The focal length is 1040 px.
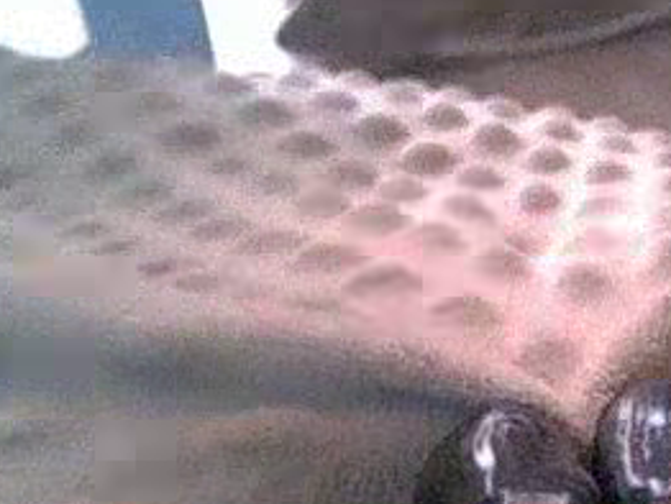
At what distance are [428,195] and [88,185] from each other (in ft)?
0.198

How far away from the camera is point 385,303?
12.9cm

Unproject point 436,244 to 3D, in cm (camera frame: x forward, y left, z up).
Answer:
(16.1, -1.6, 0.1)

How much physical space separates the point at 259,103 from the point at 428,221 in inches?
2.35

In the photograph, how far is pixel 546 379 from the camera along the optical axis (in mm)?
108

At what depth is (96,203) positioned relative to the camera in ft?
0.627

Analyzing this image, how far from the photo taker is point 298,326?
119 mm

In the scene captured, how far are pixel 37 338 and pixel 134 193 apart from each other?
7.2 cm

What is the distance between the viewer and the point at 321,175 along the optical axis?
0.649 feet

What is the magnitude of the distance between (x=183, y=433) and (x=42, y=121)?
12.2cm

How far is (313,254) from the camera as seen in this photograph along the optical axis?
155 mm

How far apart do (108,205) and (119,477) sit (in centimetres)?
8.7

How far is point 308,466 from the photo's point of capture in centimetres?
10.9

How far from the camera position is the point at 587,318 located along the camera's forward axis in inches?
4.87

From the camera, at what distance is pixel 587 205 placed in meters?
0.176

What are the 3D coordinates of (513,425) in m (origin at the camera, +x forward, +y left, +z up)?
(0.084, -0.015, -0.014)

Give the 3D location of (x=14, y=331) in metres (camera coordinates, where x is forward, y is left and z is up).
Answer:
(0.126, 0.036, -0.009)
